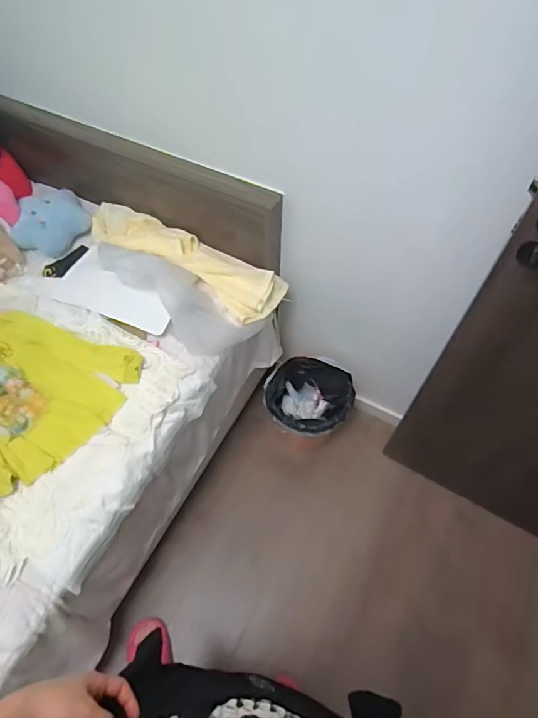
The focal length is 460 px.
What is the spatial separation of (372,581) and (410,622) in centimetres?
13.9

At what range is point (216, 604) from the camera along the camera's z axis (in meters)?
1.332

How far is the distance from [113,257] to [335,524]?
1023 millimetres

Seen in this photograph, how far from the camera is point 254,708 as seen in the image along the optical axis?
42.7 centimetres

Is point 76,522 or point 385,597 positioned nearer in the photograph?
point 76,522

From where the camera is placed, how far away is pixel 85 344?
1093mm

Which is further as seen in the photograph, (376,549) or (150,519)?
(376,549)

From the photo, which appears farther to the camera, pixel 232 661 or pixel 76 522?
pixel 232 661

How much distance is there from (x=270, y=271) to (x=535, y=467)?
31.63 inches

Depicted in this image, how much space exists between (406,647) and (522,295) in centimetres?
100.1

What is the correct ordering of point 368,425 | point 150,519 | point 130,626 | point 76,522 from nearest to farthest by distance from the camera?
point 76,522 < point 150,519 < point 130,626 < point 368,425

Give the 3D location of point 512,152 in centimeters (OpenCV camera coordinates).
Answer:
(57.6, -48.7, 108.6)

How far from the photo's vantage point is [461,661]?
3.938ft

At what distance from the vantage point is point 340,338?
1.407m

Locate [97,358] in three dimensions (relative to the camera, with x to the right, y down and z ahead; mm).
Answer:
(-405, -2, 1083)

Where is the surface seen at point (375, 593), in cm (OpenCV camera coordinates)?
(30.9, 68.0, 133.3)

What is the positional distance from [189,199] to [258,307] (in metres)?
0.321

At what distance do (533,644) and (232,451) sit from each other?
0.999 meters

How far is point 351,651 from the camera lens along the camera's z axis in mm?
1274

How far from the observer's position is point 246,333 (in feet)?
3.937

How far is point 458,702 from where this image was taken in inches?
45.54

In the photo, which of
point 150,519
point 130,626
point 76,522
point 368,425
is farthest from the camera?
point 368,425

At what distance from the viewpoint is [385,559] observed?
1363 millimetres
